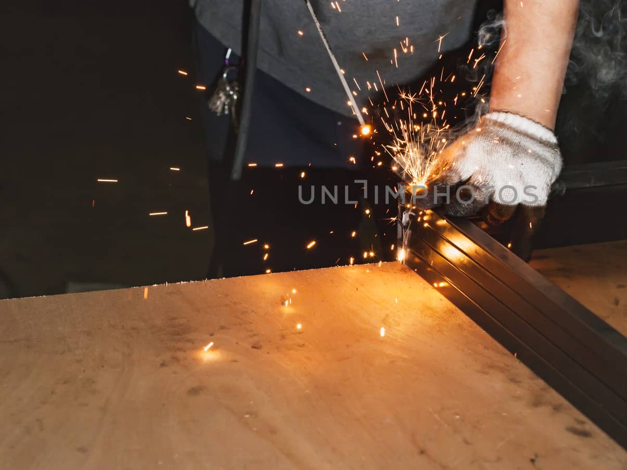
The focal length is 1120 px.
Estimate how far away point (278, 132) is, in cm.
151.6
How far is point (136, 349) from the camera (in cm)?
105.6
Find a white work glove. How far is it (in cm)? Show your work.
Position in the image: (497, 170)
Opposite edges: (417, 202), (557, 145)
Size in the image = sqrt((557 - 417)**2 + (202 - 145)**2) = 151 px
Real size ~ 17.1 cm
Depth = focal length * real size / size in the image = 1120 * 17.1 / 151 = 126.8 cm
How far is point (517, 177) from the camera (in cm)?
127.6
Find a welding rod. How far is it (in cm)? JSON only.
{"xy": [320, 33], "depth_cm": 134.9}
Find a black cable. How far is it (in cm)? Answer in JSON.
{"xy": [250, 68], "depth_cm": 141.3}
